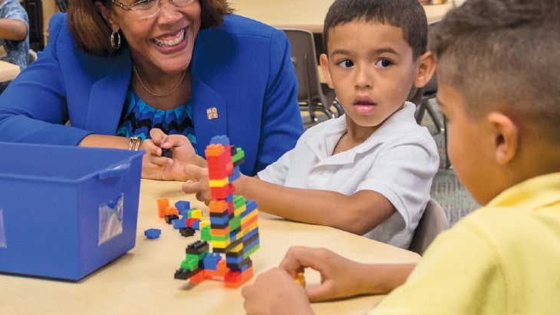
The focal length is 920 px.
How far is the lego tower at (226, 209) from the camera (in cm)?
113.6
